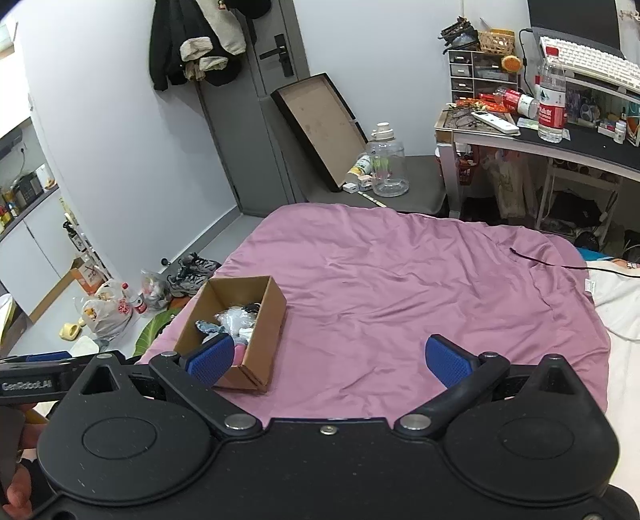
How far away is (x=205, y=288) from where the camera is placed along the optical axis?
566 mm

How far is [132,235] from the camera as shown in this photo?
52.10 inches

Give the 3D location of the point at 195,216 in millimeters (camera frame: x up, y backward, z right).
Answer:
(283, -1653, -801)

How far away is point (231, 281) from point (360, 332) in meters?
0.269

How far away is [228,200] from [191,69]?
91.8 centimetres

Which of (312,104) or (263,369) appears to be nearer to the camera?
(263,369)

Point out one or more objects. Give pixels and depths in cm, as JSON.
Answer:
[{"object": "bed", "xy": [400, 288], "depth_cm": 56.9}]

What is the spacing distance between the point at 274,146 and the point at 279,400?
4.375 ft

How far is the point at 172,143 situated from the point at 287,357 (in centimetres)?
144.4

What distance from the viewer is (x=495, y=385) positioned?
7.2cm

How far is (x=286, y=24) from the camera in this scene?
95.4cm

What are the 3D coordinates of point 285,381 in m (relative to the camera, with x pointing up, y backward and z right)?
(-0.198, -0.469, -0.071)

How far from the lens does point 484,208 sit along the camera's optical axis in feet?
3.311

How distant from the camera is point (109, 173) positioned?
113.0cm

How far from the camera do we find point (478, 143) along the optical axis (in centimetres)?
57.8

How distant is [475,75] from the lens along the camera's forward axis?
0.690m

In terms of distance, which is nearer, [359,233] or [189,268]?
[359,233]

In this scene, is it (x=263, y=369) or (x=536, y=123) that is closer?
(x=263, y=369)
